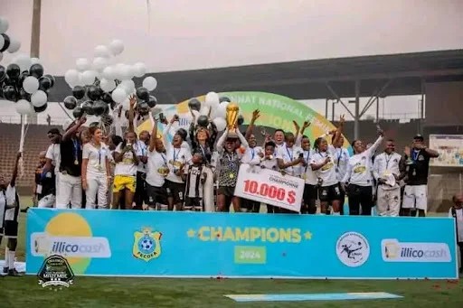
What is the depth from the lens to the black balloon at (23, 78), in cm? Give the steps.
Edges: (26, 70), (18, 87)
Actual span across the line of sight ≈ 29.3 cm
Span in pixels = √((26 - 18)² + (87 - 70)²) = 19 px
Focal length ≈ 610 px
Depth = focal length × actual span / span in pixels = 610 × 29.3 / 19 = 940.7 cm
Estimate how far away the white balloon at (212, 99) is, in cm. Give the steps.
Edges: (204, 98), (219, 98)
Actual span across the line of sight ≈ 22.7 cm
Span in pixels = 219 - 204 = 15 px
Depth = focal length × actual span / span in pixels = 610 × 22.7 / 15 = 923.1 cm
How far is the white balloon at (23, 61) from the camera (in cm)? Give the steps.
Edges: (15, 55), (29, 68)
Actual span across the line of sight ≈ 28.8 cm
Span in pixels = √((29 - 15)² + (68 - 55)²) = 19 px
Depth = focal length × actual span / span in pixels = 610 × 28.8 / 19 = 924.6 cm
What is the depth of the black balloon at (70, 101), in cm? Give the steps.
Edges: (70, 95), (70, 110)
Actual span across the line of sight ≈ 24.7 cm
Span in pixels = 110 - 95 = 15 px
Depth = focal length × actual span / span in pixels = 610 × 24.7 / 15 = 1004.5 cm
